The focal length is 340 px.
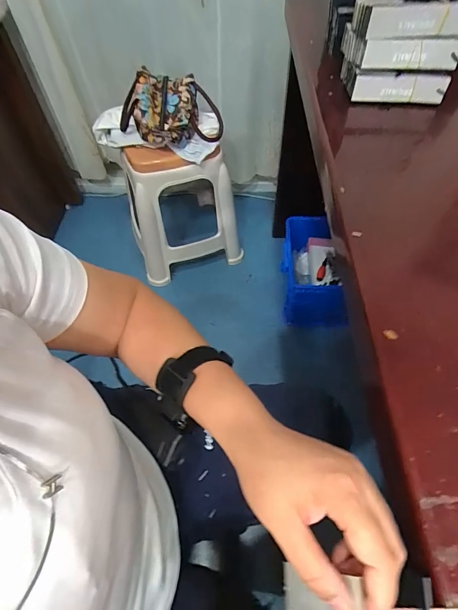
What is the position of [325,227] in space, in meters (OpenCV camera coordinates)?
(0.308, -0.248, 1.101)

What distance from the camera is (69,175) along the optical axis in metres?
1.431

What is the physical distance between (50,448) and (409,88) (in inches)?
24.18

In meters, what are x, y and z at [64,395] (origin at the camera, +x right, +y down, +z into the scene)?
(-0.112, 0.062, 0.235)

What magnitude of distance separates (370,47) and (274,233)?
946 mm

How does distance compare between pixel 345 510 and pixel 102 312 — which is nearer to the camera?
pixel 345 510

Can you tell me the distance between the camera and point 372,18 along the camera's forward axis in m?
0.440

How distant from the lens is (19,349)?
0.214m

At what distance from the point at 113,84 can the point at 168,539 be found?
3.988 ft

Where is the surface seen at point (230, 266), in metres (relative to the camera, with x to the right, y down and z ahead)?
(0.005, -0.145, 1.298)

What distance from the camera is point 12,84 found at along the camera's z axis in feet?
3.558

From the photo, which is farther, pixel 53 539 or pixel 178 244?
pixel 178 244

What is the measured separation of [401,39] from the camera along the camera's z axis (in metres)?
0.461

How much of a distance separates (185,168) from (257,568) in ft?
2.909

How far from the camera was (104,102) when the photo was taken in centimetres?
114.7

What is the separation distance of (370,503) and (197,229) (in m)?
1.457

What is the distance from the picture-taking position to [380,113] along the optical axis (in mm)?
524

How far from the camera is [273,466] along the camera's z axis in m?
0.220

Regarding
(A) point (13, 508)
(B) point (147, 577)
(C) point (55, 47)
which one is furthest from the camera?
(C) point (55, 47)

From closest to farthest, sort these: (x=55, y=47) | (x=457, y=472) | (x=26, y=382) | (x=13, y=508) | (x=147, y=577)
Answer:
(x=13, y=508) < (x=26, y=382) < (x=457, y=472) < (x=147, y=577) < (x=55, y=47)

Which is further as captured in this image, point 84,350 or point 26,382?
point 84,350

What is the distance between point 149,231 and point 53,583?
1.036 metres

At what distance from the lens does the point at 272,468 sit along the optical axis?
0.721 ft
